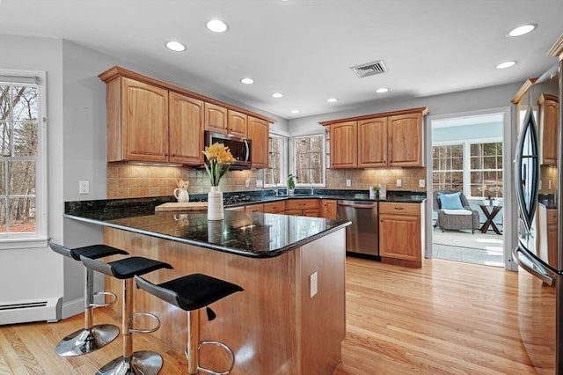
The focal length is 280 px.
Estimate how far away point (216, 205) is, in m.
2.037
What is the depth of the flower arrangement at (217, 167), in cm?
198.4
